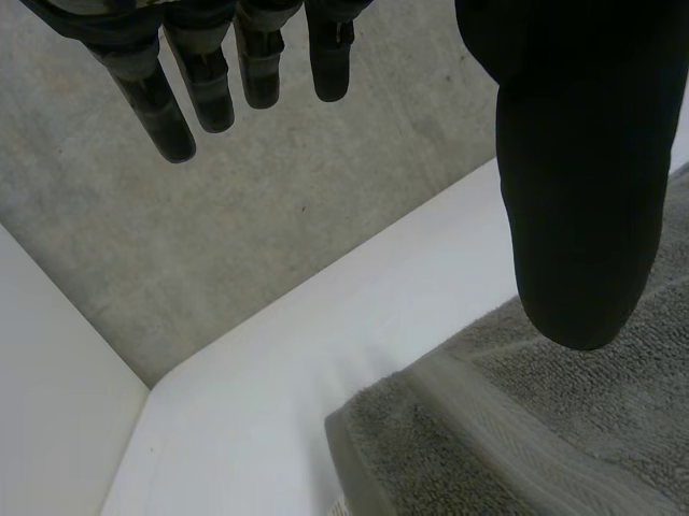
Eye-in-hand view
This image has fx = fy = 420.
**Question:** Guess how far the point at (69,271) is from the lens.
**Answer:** It's 23.9 inches away.

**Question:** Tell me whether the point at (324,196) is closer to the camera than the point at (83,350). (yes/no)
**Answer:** No.

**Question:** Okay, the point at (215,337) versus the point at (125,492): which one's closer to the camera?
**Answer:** Should be the point at (125,492).

